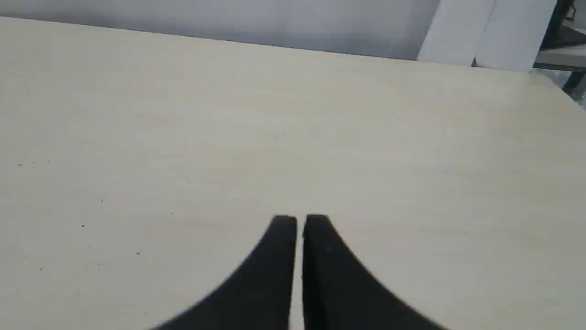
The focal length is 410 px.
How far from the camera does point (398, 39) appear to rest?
709mm

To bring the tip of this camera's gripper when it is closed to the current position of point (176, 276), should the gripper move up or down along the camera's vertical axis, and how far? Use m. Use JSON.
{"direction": "down", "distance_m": 0.062}

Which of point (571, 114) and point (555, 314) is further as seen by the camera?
point (571, 114)

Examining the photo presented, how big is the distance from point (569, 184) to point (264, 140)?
35.4 centimetres

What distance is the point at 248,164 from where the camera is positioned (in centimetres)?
42.0

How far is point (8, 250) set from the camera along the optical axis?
298 mm

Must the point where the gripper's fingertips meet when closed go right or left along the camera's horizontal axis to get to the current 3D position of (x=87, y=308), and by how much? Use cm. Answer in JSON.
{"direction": "left", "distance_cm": 13.8}

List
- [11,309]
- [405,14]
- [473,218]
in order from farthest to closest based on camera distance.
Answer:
[405,14] > [473,218] > [11,309]

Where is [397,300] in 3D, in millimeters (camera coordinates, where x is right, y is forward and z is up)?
(19, 74, -26)

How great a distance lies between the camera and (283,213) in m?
0.37

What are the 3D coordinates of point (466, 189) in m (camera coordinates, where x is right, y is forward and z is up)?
(0.185, 0.438, -0.037)

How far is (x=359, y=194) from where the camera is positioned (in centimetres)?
40.6

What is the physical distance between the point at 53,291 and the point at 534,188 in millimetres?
468

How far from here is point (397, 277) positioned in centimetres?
32.9

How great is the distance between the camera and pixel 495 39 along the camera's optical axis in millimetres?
697

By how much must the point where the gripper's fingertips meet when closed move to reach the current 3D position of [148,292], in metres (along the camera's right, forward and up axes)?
(-0.104, 0.167, -0.069)

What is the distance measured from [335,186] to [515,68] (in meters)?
0.52

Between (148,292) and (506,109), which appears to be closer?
(148,292)

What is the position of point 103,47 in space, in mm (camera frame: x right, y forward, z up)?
(-272, 590, 154)

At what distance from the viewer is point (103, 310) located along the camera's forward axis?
27.2cm

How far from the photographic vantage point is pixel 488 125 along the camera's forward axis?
562mm

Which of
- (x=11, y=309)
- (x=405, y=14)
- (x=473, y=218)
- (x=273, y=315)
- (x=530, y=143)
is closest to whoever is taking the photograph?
(x=273, y=315)

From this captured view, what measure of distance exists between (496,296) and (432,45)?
0.48 m

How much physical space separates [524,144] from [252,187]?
0.37 m

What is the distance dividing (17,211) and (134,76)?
0.827ft

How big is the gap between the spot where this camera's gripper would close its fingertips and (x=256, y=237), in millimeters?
227
